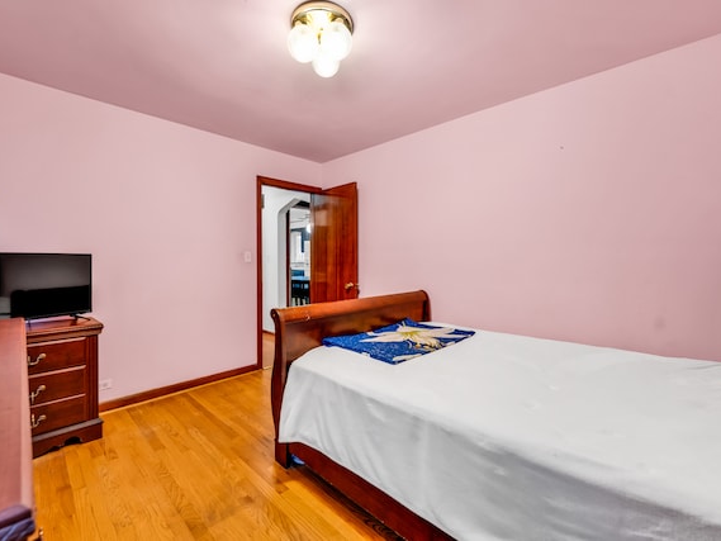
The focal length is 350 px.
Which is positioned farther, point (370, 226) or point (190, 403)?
point (370, 226)

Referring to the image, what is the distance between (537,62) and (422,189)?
1.33 meters

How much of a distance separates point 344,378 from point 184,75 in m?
2.17

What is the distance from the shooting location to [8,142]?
88.4 inches

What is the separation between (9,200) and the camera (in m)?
2.25

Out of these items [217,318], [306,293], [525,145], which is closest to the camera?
[525,145]

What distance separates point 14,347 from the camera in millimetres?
947

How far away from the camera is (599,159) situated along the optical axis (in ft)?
7.70

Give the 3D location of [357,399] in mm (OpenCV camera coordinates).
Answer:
(-12, 563, 1512)

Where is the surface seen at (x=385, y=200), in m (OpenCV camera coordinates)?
(0.26, -0.72, 3.60)

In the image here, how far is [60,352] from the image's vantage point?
83.0 inches

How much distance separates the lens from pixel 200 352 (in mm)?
3201

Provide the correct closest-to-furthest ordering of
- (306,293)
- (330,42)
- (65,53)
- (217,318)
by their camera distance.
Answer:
(330,42), (65,53), (217,318), (306,293)

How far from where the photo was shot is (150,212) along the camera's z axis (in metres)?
2.88

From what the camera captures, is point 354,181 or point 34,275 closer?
point 34,275

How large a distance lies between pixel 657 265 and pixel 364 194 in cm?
253

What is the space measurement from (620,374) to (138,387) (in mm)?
3281

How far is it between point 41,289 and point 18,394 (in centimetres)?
214

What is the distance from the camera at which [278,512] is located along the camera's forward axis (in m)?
1.62

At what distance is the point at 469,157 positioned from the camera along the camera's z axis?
2973mm

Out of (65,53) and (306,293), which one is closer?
(65,53)

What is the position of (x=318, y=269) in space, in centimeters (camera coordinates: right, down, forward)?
(-52, -1, 425)

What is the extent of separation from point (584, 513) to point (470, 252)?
2.20 m
